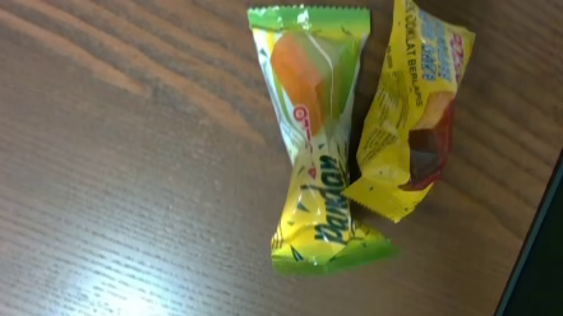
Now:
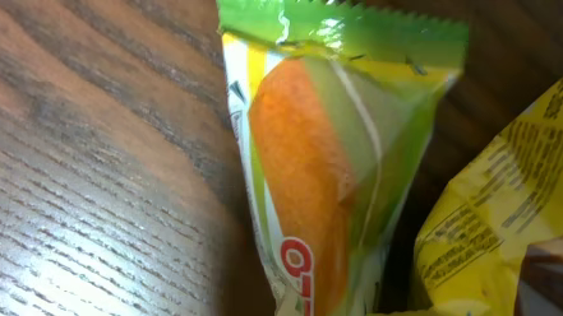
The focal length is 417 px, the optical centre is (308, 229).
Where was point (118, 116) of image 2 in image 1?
[193, 89]
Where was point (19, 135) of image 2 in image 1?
[147, 106]
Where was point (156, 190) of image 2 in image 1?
[216, 124]
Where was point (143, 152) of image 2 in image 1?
[207, 105]
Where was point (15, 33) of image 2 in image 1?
[141, 57]
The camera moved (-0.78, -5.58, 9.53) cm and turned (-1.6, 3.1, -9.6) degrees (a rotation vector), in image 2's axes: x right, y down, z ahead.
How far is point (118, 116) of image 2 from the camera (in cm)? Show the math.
In image 1: (193, 89)
Lens distortion: small
Corrected for the turn = (193, 89) rotated by (1.6, -3.1, 9.6) degrees = (194, 54)
Parallax in x = 194 − 118 = 76 px
Pixels from centre = 194 − 308 = -114 px
Depth = (focal length × move right − pixels from centre × move ahead) ÷ parallax = (417 × (-0.78) − (-114) × 9.53) ÷ 76 = (-325.26 − (-1086.42)) ÷ 76 = 761.16 ÷ 76 = 10.0 cm
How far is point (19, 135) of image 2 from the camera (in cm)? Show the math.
In image 1: (147, 106)
Lens distortion: small
Corrected for the turn = (147, 106) rotated by (1.6, -3.1, 9.6) degrees = (144, 63)
Parallax in x = 144 − 19 = 125 px
Pixels from centre = 144 − 308 = -164 px
Depth = (focal length × move right − pixels from centre × move ahead) ÷ parallax = (417 × (-0.78) − (-164) × 9.53) ÷ 125 = (-325.26 − (-1562.92)) ÷ 125 = 1237.66 ÷ 125 = 9.9 cm
